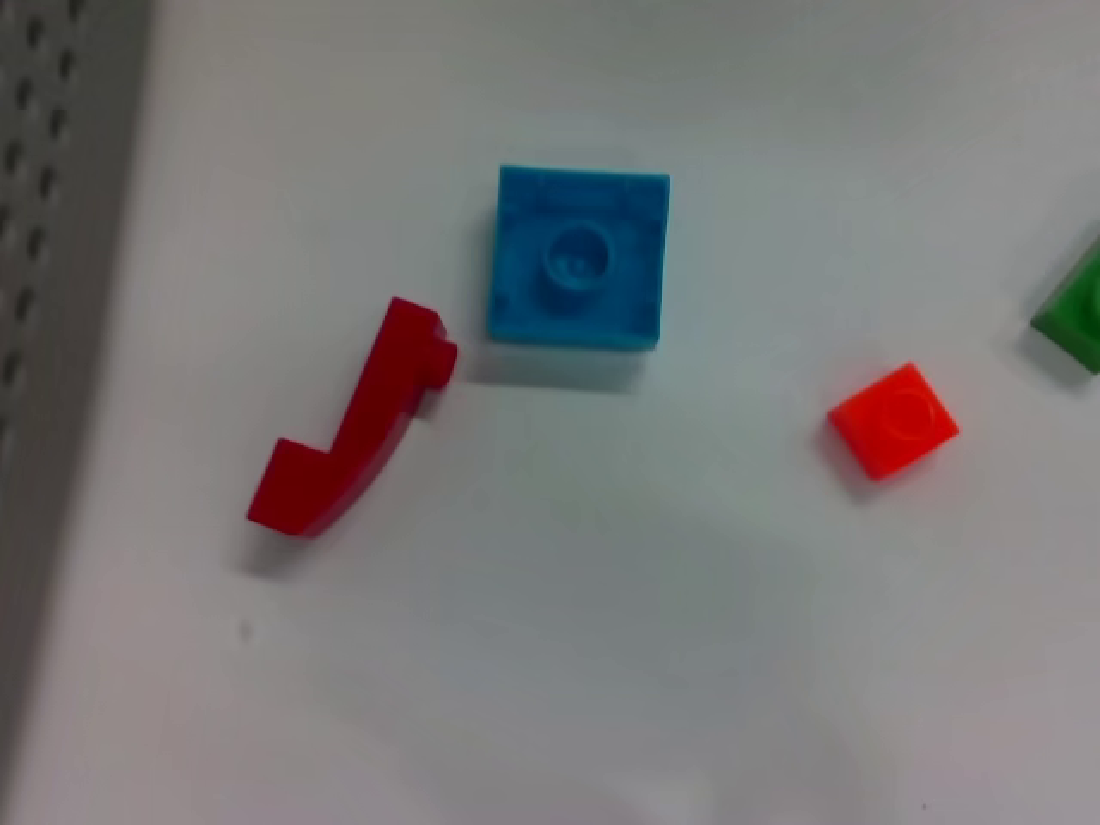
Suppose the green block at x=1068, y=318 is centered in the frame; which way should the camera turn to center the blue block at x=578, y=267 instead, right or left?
Left.
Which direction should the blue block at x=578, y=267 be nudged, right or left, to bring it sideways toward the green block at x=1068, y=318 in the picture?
Right.
